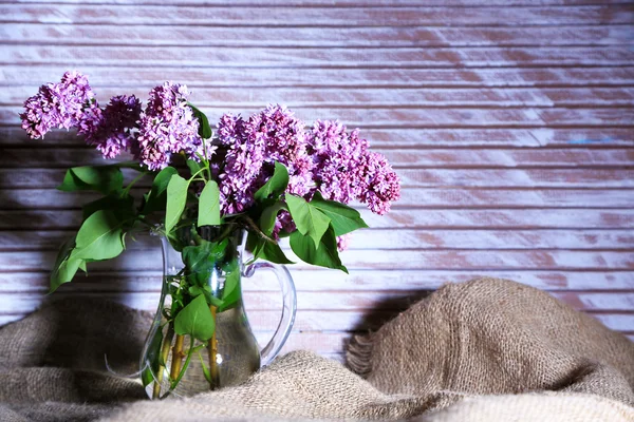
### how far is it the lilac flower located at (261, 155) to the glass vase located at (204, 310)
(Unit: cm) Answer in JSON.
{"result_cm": 19}

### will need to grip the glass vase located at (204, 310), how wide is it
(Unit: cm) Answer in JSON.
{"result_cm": 16}

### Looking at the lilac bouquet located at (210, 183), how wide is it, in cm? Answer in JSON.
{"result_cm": 43}

